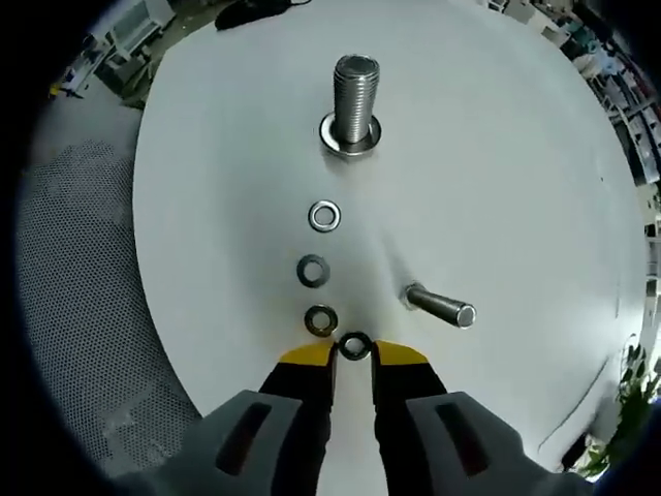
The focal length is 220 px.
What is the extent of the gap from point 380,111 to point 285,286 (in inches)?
5.30

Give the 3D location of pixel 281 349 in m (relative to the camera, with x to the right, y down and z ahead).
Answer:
(-0.037, 0.061, 0.118)

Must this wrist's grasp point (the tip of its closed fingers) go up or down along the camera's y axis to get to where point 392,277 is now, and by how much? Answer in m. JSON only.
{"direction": "up", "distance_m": 0.039}

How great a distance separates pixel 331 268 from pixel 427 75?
0.183m

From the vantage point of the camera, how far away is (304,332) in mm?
119

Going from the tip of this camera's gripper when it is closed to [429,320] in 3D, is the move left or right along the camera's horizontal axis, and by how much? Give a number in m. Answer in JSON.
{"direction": "right", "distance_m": 0.041}

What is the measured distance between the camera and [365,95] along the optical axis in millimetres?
75

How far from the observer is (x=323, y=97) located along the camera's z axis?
133 mm

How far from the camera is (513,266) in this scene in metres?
0.124

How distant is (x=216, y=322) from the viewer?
4.66 inches

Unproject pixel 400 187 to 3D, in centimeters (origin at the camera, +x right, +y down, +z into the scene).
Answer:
(3.5, -3.7, 12.7)

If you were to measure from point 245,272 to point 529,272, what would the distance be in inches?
8.06

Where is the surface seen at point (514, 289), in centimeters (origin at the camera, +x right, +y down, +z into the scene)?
(12.7, 3.1, 12.3)

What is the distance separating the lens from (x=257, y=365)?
117mm

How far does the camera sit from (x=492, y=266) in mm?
124

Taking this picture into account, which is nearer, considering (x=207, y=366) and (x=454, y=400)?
(x=454, y=400)

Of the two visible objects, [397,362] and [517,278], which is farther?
[517,278]

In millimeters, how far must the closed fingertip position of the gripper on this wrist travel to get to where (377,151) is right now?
118

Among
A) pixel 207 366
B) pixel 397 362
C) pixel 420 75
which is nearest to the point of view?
pixel 397 362

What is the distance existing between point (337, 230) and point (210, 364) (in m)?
0.128

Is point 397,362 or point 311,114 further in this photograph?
point 311,114

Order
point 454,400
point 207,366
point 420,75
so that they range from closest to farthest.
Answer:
point 454,400 → point 207,366 → point 420,75

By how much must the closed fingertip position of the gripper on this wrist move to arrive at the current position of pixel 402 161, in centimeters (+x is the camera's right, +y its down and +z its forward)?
(2.6, -11.1, 0.1)

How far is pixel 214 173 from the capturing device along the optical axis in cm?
12.7

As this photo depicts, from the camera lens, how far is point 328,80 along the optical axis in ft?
0.441

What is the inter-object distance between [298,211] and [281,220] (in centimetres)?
1.2

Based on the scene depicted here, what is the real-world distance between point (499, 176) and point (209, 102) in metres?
0.250
